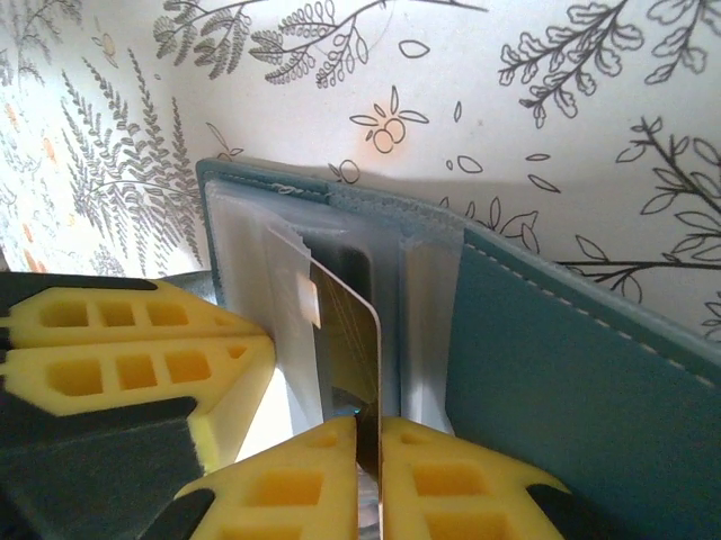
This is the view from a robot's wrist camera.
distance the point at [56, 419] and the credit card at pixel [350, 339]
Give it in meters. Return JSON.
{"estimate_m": 0.057}
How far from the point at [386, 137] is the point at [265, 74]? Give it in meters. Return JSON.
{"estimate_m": 0.040}
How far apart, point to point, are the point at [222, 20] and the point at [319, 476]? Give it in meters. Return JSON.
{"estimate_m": 0.110}
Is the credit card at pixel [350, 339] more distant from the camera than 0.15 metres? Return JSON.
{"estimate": false}
